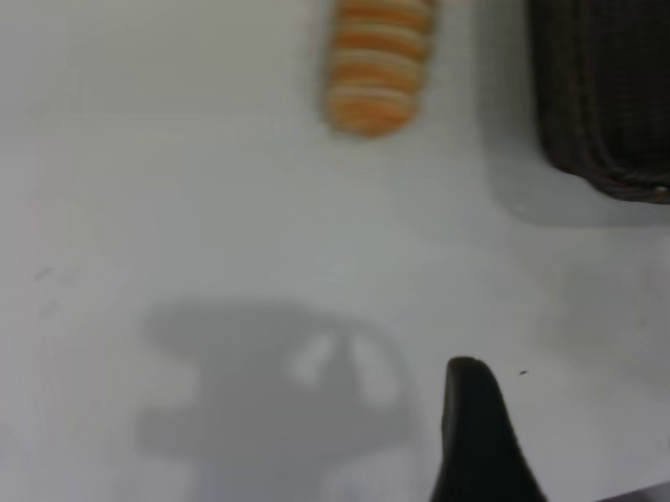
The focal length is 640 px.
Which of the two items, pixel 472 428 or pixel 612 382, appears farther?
pixel 612 382

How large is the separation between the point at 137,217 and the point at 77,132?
0.063 meters

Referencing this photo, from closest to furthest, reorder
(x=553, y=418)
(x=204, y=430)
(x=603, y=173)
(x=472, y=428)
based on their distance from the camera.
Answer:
(x=472, y=428)
(x=603, y=173)
(x=204, y=430)
(x=553, y=418)

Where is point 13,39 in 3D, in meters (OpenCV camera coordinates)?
(-0.200, -0.134, 0.394)

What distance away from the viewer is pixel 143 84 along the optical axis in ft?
1.311

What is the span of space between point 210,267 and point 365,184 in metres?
0.110

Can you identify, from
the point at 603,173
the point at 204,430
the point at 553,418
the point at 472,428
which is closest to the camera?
the point at 472,428

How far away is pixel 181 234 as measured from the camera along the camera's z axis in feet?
1.286

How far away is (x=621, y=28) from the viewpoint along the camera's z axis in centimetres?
42.5

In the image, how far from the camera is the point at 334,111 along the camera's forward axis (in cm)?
38.8

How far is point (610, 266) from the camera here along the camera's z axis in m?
0.421

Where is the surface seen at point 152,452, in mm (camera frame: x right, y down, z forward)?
(-110, 113, 377)

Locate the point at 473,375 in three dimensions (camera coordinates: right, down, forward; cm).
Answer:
(2.4, 2.1, 11.5)

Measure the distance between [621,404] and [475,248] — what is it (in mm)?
136

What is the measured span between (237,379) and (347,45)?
21.1 cm

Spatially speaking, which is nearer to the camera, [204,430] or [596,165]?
[596,165]

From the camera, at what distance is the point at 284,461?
15.14 inches

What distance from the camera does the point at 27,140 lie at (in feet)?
1.273

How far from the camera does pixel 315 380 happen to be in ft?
1.285

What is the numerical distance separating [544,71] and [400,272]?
0.488 ft

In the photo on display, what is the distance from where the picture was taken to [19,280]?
378 mm

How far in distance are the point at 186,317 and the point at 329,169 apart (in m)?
0.127

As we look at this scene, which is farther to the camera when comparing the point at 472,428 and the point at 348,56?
the point at 348,56
